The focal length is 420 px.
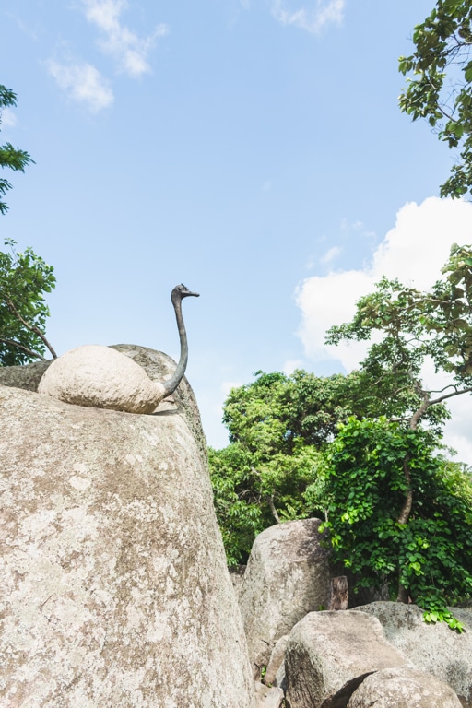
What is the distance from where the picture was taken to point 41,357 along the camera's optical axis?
11.5 m

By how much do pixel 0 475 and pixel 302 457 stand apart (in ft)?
40.0

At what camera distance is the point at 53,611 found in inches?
94.0

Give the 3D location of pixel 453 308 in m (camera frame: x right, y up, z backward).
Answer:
(3.40, 0.71, -6.56)

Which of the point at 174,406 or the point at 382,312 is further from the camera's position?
the point at 382,312

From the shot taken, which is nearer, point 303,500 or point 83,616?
point 83,616

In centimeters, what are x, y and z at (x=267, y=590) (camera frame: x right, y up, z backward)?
(69, -513, -911)

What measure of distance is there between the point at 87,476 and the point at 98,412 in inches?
32.4

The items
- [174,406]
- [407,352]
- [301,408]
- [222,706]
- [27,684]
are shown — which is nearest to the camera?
[27,684]

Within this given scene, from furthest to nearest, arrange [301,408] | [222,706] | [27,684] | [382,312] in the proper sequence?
[301,408]
[382,312]
[222,706]
[27,684]

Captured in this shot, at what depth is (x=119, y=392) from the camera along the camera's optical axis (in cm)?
405

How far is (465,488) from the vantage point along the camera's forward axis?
11.9 m

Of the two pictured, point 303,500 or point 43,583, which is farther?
point 303,500

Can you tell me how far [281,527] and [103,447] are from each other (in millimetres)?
8280

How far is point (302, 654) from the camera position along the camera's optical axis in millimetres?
5695

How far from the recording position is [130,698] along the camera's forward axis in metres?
2.40

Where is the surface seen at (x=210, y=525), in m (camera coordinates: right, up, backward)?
(-0.23, -1.57, -3.85)

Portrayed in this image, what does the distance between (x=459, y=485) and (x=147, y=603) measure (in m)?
11.2

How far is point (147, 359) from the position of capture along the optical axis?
6.34 m

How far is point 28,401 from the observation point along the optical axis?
11.1ft

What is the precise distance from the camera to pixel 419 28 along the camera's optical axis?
6.07m

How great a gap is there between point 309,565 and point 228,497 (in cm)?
562

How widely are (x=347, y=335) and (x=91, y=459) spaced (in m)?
14.5
